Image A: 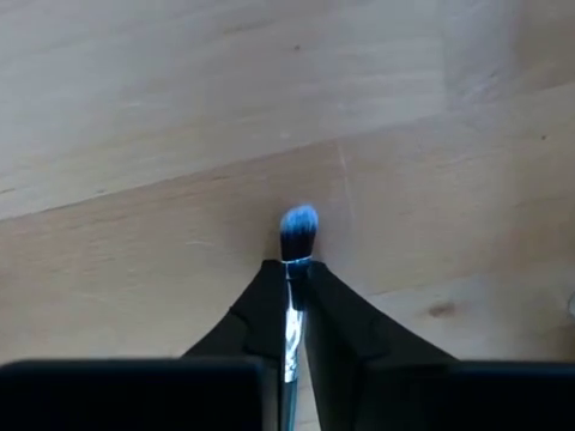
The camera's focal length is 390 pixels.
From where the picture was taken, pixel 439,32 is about 8 cm away.
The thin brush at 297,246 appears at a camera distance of 10 cm.
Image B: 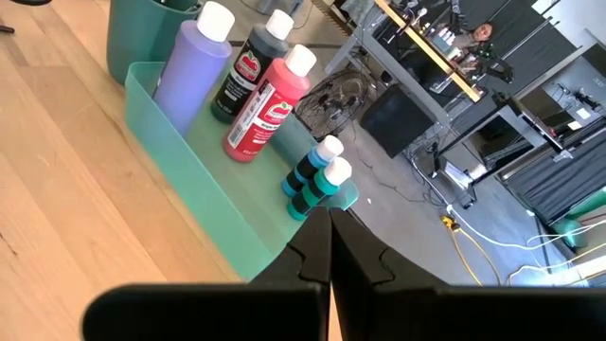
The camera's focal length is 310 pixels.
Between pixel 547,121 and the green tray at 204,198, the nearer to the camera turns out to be the green tray at 204,198.
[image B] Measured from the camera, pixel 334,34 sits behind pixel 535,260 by 78 cm.
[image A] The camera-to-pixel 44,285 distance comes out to 10 cm.
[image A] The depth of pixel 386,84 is 9 cm.
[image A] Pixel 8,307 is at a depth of 10 cm.
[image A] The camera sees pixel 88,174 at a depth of 9 cm.
